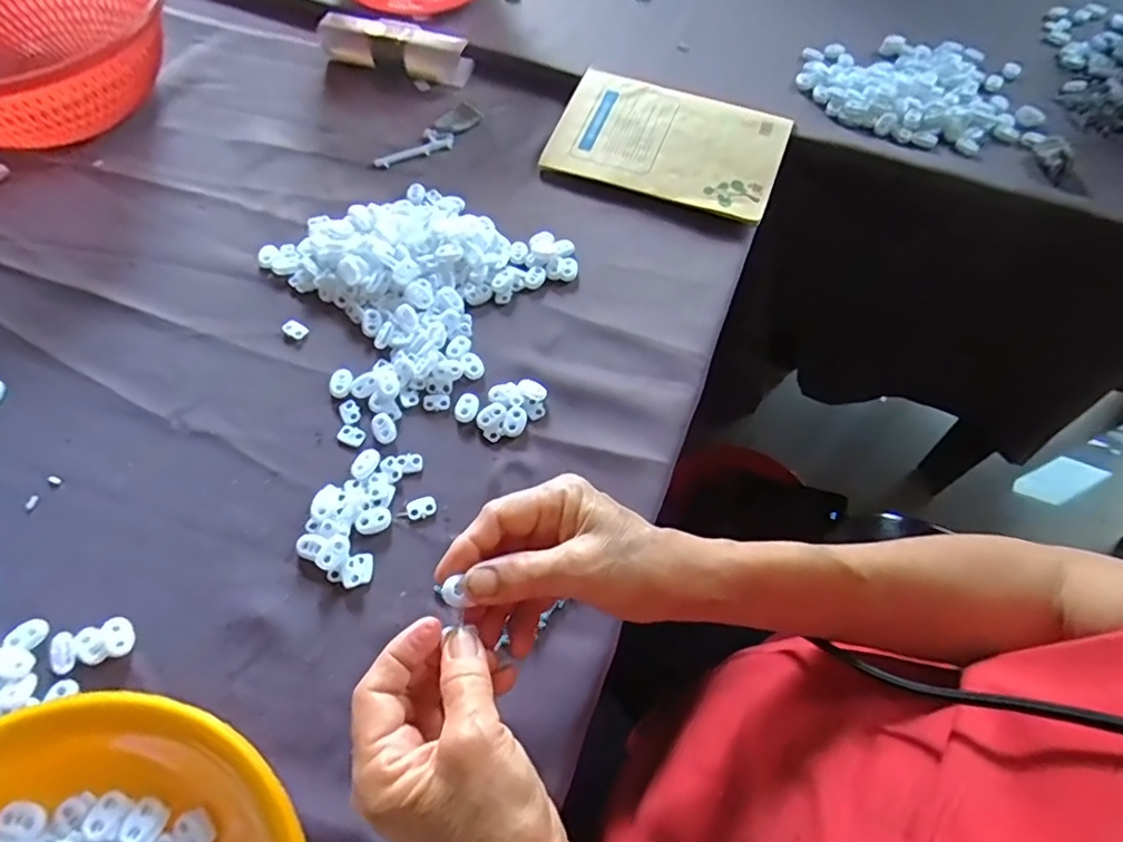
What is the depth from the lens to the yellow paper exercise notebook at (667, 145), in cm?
58.5
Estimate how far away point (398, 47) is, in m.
0.63
